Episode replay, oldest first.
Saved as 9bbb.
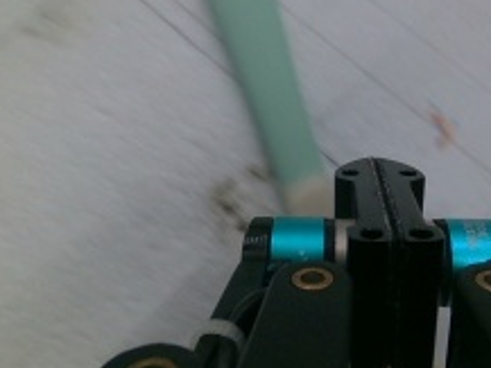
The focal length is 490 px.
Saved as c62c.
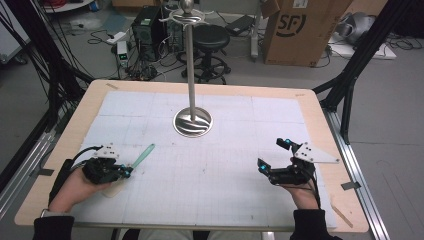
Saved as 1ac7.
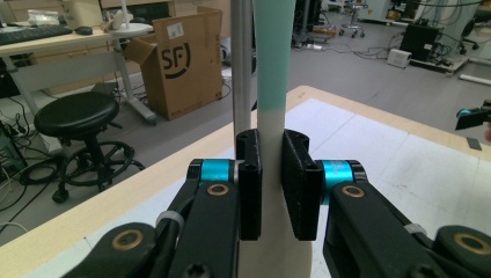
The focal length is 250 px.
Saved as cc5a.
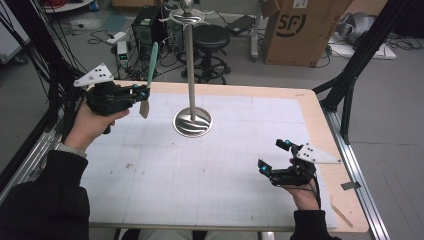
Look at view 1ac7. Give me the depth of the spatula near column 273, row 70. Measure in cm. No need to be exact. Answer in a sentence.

It's roughly 9 centimeters from the lens.

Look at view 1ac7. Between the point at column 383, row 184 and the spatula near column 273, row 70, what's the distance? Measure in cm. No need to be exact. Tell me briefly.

roughly 43 centimeters

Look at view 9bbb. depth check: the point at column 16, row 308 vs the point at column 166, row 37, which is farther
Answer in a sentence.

It would be the point at column 166, row 37.

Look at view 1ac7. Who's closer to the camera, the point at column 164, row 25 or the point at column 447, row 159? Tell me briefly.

Closer: the point at column 447, row 159

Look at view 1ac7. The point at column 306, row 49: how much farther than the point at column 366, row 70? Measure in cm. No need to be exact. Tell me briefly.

About 65 centimeters further away.

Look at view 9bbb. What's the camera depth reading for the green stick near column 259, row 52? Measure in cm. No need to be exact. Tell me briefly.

Approximately 13 centimeters.

